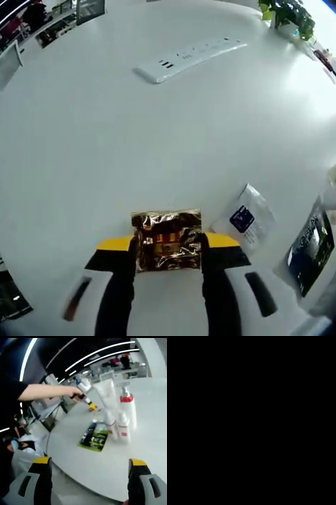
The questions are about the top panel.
The range from the camera to the white round table at 111,140 is fifteen centimetres.
The camera is separated from the gold foil sachet at 167,241 by ten centimetres.
The spot at pixel 158,76 lies at roughly eighteen centimetres from the camera.
The blue label at 245,219 has a depth from the camera of thirteen centimetres.
The 3D distance between the spot at pixel 80,140 and the white round table at 111,140 comes to four centimetres.
Between the gold foil sachet at 167,241 and the blue label at 245,219, the distance is nine centimetres.
